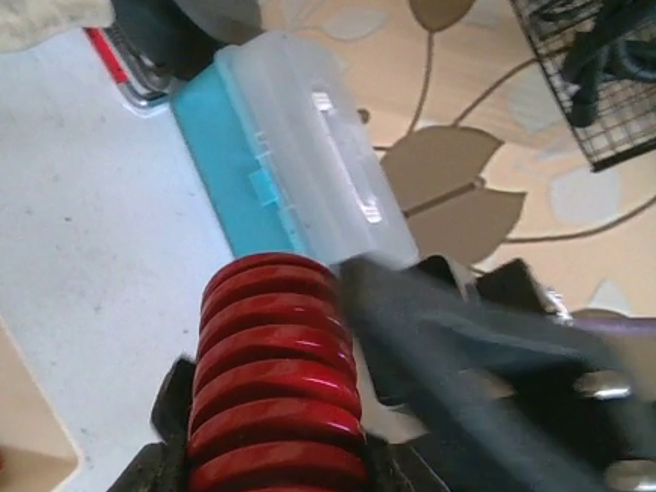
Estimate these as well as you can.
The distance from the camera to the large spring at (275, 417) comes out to 84 millimeters.
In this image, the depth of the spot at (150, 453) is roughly 80 millimeters.
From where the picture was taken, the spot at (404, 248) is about 581 millimeters away.
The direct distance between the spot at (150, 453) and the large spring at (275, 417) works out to 18 millimeters.
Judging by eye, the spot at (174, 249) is 491 millimeters from the camera.
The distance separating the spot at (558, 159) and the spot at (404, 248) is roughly 170 millimeters.
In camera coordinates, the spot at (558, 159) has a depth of 585 millimeters.
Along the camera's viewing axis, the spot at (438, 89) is 618 millimeters out.
